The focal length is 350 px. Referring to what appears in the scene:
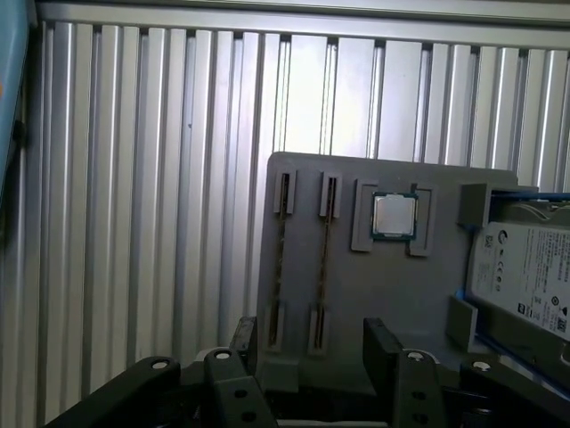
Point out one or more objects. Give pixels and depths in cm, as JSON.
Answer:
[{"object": "processor chip", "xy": [394, 217], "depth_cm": 27.7}, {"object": "ram", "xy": [322, 267], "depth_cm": 28.9}, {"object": "gray holder", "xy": [392, 303], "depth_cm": 29.2}, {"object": "hard drive", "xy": [525, 267], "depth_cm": 21.9}]

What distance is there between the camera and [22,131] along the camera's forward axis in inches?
11.62

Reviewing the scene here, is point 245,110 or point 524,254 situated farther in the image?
point 245,110

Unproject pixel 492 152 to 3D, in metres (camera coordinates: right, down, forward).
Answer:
(0.172, -0.055, 0.290)

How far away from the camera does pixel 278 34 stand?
0.290 meters

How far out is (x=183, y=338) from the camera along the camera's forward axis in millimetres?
306

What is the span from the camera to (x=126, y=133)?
0.297 m

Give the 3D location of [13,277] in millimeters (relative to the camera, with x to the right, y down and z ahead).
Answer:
(-240, 53, 307)

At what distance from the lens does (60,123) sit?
11.72 inches

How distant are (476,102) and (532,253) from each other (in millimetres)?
138

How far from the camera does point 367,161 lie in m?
0.287

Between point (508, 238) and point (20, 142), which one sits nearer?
point (508, 238)

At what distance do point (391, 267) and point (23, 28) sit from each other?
0.338 meters

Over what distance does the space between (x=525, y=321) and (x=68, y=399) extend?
370 mm

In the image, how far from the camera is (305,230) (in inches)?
11.40

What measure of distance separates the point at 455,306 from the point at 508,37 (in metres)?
0.224

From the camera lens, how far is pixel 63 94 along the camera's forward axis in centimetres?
29.6

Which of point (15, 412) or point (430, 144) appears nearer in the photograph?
point (430, 144)
